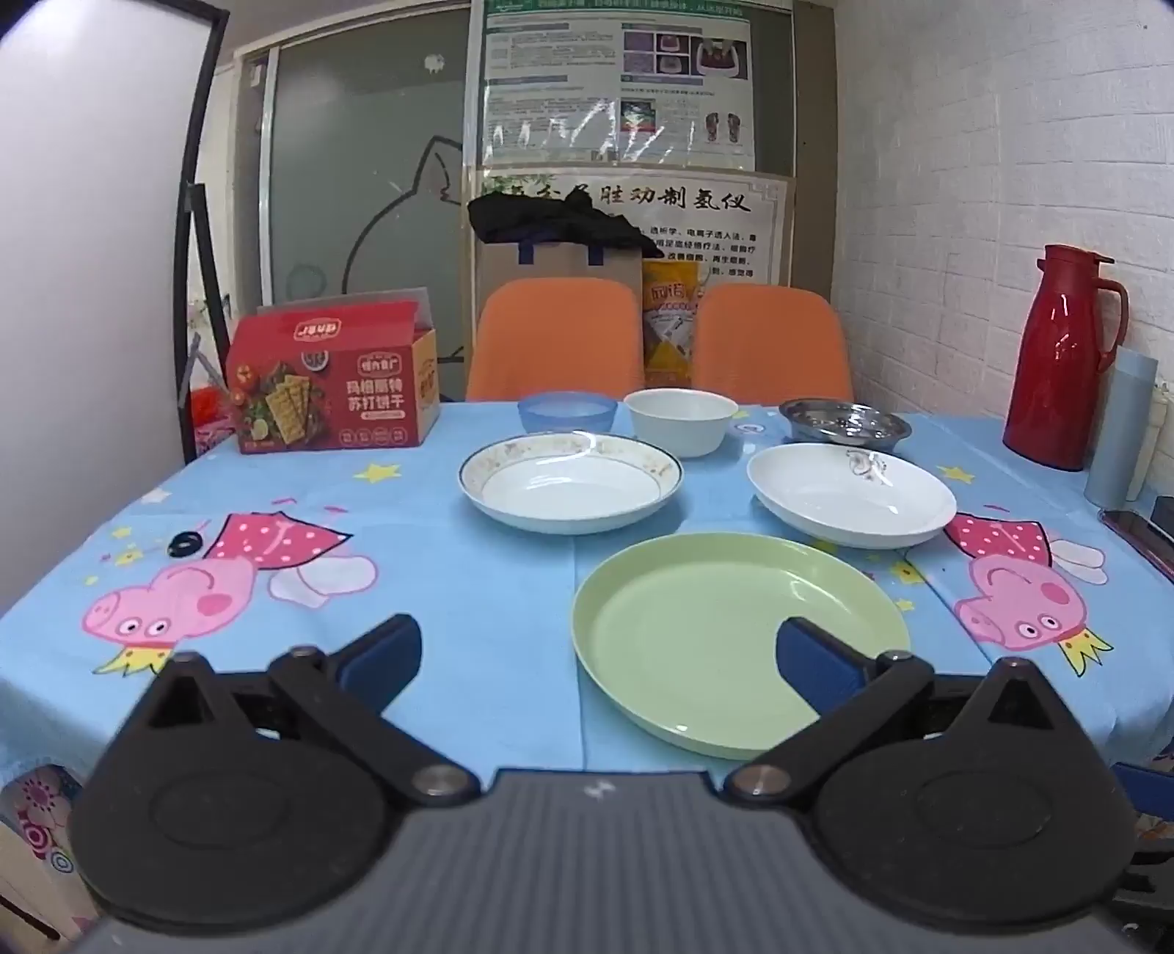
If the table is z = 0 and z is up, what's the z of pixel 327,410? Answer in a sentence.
Pixel 327,410 is 43 mm above the table.
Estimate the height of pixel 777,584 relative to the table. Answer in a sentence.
Pixel 777,584 is 0 mm above the table.
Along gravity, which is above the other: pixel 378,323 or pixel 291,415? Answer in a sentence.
Of pixel 378,323 and pixel 291,415, pixel 378,323 is higher.
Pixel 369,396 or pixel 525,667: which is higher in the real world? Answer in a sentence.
The one that's higher is pixel 369,396.
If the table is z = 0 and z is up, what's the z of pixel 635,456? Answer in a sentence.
Pixel 635,456 is 16 mm above the table.
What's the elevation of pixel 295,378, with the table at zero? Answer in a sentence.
Relative to the table, the height of pixel 295,378 is 81 mm.
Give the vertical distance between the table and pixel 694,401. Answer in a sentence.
Measured up from the table, pixel 694,401 is at 36 mm.
